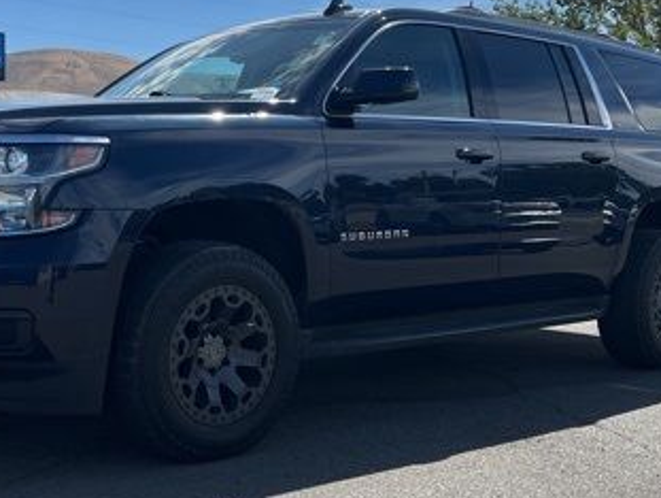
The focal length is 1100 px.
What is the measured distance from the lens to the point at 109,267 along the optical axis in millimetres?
4184

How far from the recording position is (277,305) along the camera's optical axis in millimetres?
4694

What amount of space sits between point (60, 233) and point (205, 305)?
0.70m

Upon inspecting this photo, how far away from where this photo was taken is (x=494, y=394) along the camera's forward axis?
6331 mm

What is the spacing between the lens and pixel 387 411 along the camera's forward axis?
580 centimetres

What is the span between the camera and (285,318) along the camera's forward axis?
4734 mm

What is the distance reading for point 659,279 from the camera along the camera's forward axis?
7.01 metres

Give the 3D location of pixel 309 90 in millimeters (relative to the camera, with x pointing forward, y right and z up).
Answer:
(5052, -99, 732)

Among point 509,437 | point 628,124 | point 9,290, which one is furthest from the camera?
point 628,124

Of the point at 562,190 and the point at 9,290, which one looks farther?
the point at 562,190

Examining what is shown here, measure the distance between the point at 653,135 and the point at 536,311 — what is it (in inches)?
65.9

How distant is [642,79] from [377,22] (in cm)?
258

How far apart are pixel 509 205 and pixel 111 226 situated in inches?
96.5

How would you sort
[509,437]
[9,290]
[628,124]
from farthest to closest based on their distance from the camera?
[628,124]
[509,437]
[9,290]

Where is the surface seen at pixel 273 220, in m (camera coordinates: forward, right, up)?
(4.88, -0.26, 0.13)

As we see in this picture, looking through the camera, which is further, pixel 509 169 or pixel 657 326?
pixel 657 326

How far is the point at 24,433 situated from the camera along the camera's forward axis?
16.6 feet

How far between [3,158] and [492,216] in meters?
2.65

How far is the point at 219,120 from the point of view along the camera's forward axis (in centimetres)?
462

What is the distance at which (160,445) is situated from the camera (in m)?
4.47

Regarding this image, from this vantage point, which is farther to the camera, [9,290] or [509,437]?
[509,437]

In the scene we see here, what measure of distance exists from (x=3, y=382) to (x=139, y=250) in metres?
0.77

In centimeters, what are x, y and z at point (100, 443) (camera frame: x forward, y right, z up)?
(492, -103, -88)
